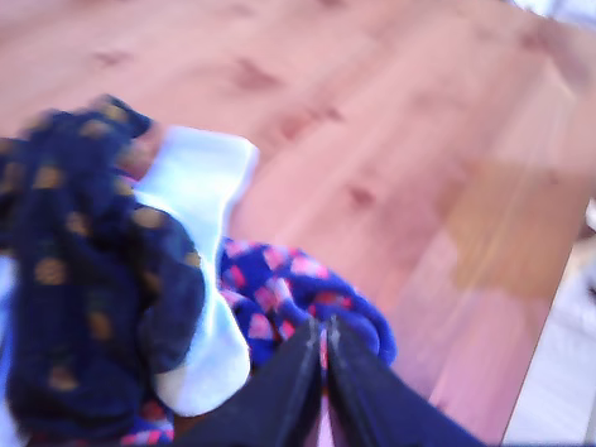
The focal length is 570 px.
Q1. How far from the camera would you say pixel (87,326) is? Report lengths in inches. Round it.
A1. It's roughly 10 inches from the lens.

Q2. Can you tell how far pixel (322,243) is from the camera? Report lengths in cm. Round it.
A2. 35 centimeters or so.

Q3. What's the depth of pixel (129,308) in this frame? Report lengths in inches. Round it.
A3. 10 inches from the camera.

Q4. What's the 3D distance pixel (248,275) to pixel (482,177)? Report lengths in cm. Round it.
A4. approx 19 centimeters

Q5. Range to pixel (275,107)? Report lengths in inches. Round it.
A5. Maybe 17 inches.

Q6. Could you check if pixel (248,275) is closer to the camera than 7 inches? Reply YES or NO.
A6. NO.

